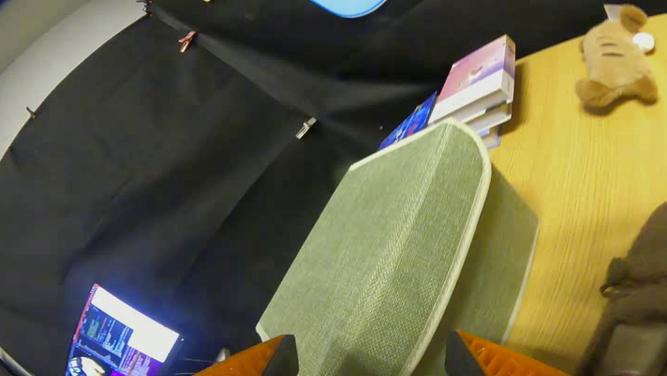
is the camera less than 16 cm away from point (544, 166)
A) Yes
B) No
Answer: B
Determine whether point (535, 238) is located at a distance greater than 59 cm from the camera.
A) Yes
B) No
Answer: B
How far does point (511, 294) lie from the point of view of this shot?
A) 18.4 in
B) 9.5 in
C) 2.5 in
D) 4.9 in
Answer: B
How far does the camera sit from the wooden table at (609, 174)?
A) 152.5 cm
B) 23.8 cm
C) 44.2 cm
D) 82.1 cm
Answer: B
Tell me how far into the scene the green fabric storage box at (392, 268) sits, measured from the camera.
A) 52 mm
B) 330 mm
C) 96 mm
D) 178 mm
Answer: D
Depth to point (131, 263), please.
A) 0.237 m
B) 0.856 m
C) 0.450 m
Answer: B
